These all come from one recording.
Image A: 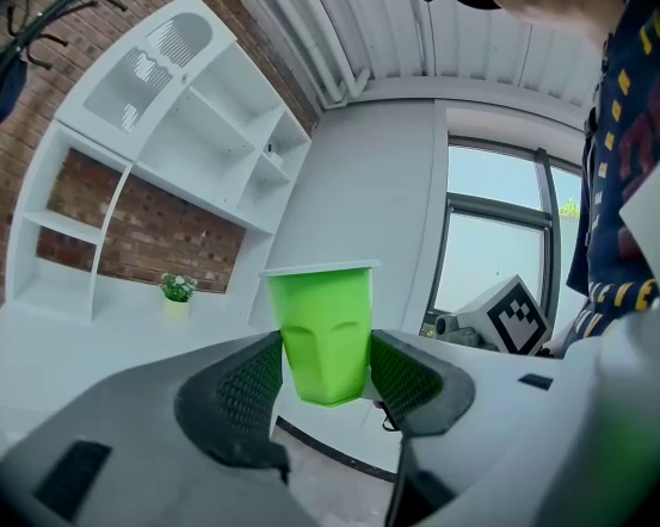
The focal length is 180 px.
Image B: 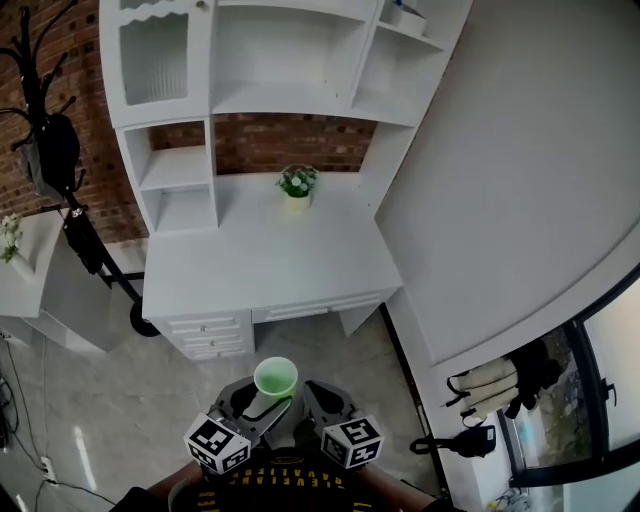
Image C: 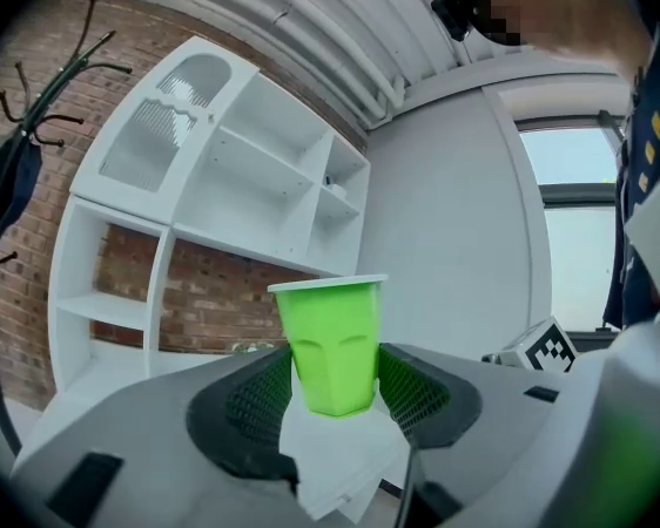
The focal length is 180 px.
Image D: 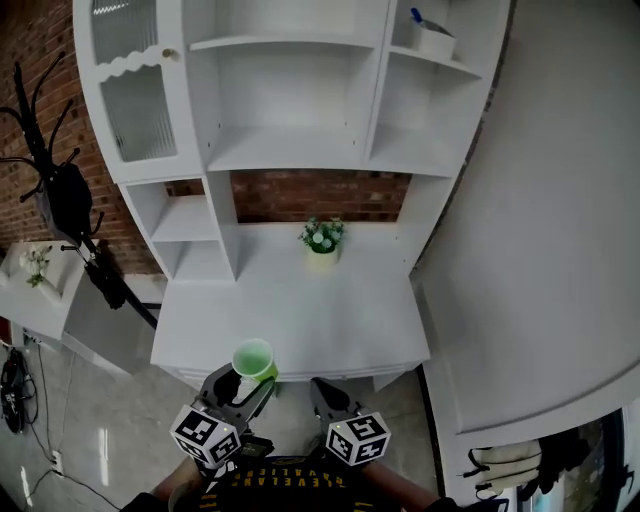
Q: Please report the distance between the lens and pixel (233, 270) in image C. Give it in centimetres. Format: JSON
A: {"estimate_cm": 74.4}
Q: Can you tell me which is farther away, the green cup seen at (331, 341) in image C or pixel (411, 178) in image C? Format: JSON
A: {"estimate": "pixel (411, 178) in image C"}
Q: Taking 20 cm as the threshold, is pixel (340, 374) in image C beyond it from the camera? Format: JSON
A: {"estimate": false}
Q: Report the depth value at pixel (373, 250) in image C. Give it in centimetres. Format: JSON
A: {"estimate_cm": 115.5}
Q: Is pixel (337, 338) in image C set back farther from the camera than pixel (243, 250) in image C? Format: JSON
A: {"estimate": false}
